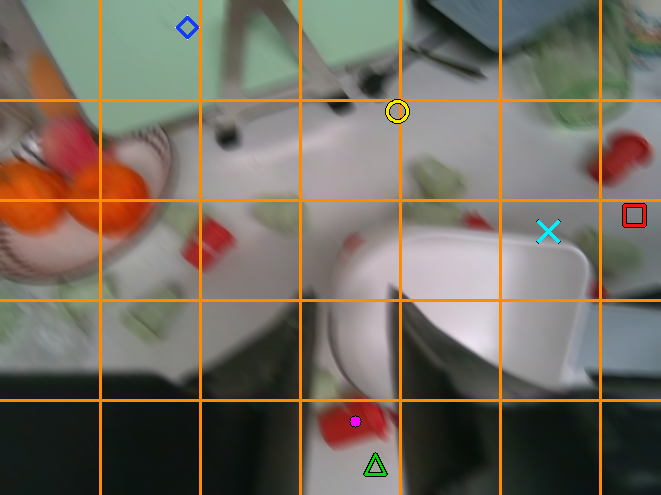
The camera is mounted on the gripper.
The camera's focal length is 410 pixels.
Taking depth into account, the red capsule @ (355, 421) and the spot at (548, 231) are 0.24m apart.
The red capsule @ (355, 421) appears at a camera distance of 0.27m.
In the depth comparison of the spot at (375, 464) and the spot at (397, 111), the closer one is the spot at (375, 464).
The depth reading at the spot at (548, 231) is 0.36m.
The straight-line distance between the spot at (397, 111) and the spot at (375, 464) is 0.35m.
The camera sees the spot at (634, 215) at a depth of 0.36m.
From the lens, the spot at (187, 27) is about 0.37m away.
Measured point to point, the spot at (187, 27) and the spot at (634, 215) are 0.44m apart.
